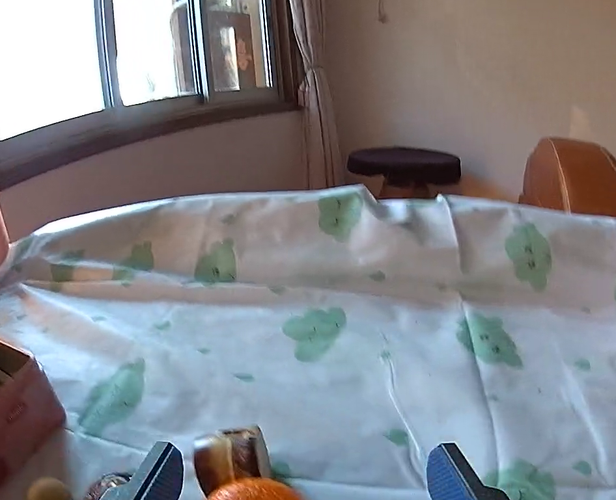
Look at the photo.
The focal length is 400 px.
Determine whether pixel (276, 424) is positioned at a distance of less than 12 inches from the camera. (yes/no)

Yes.

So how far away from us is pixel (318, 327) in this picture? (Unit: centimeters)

It's 29 centimeters away.

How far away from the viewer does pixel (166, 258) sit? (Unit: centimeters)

39 centimeters or so.

